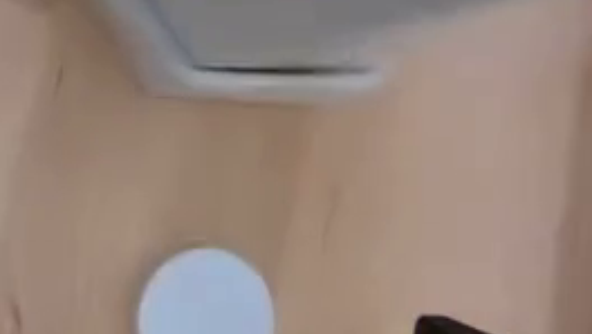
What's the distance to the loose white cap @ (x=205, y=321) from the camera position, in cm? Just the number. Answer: 22.6
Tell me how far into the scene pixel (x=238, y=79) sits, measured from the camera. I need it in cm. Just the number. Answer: 22.6
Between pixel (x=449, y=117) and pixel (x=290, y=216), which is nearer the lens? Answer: pixel (x=290, y=216)
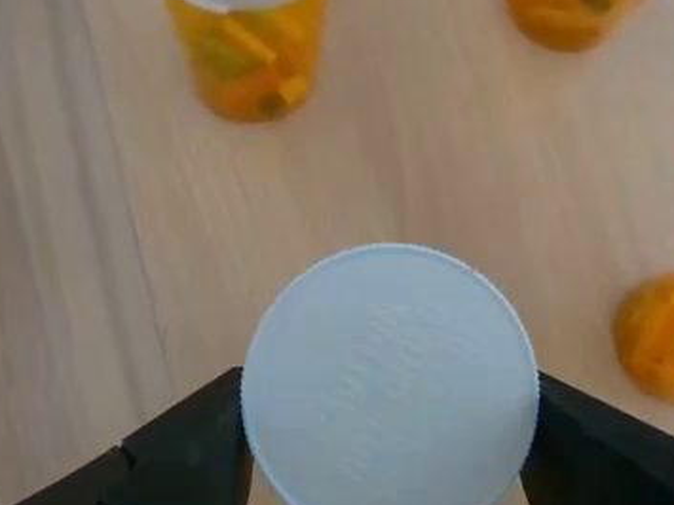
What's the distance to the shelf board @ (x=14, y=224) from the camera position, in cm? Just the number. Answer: 21.7
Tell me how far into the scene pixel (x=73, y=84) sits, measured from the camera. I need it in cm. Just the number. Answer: 23.1
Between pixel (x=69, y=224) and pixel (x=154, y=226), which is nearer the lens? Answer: pixel (x=154, y=226)
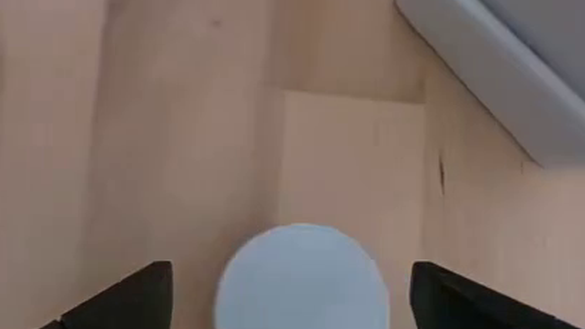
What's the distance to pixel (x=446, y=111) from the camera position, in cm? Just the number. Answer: 14.1
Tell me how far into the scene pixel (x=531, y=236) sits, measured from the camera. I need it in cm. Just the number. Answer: 13.8
